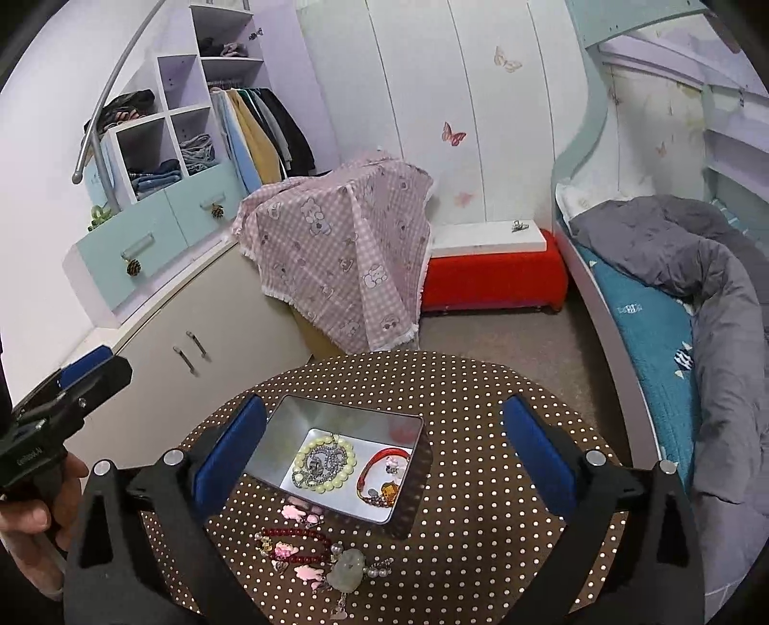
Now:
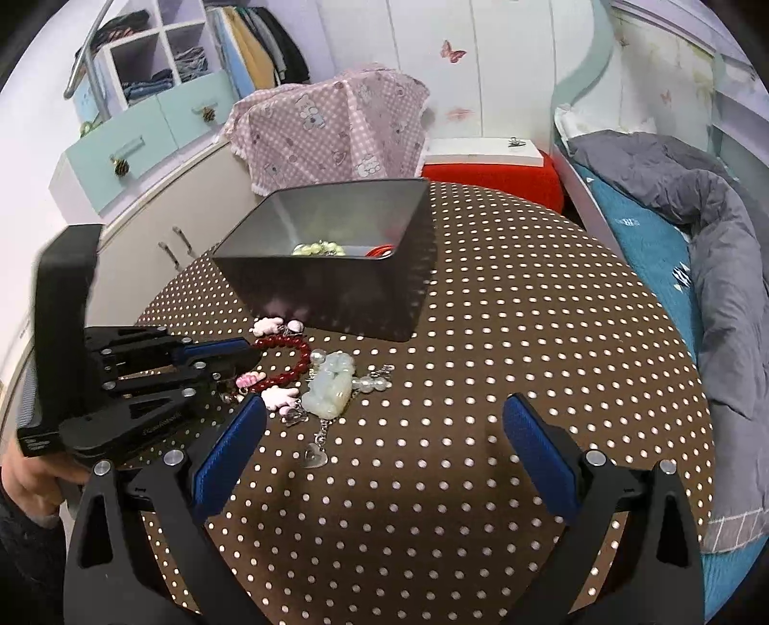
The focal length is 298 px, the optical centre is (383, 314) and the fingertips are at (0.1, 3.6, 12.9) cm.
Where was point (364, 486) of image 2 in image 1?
out of view
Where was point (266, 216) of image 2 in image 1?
[281, 411]
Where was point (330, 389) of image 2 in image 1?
[347, 576]
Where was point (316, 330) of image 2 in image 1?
[333, 522]
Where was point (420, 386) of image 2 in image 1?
[412, 574]
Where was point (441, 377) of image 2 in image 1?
[427, 568]
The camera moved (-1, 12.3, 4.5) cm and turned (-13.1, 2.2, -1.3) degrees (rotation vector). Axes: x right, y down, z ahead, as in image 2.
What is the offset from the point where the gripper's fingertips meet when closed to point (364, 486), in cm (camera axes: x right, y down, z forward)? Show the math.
Match in image 1: out of view, so can't triangulate
Depth by eye ≈ 13.5 cm
Right of the camera ≈ -1.0 cm
Down from the camera ≈ 8.9 cm
From the fingertips = (right, down, depth) - fingertips = (-1.0, 8.9, 13.5) - (0.1, 3.6, 12.9) = (-1.1, 5.3, 0.6) cm
Between the fingers? no
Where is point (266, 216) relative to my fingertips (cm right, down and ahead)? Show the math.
Match in image 1: (281, 411)
Lens distortion: too large to triangulate
Depth by eye ≈ 23.5 cm
Right of the camera ≈ -10.1 cm
Down from the camera ≈ -8.5 cm
From the fingertips = (right, down, depth) - fingertips = (-10.1, -8.5, 23.5) - (0.1, 3.6, 12.9) = (-10.2, -12.1, 10.6) cm
Between the fingers? no
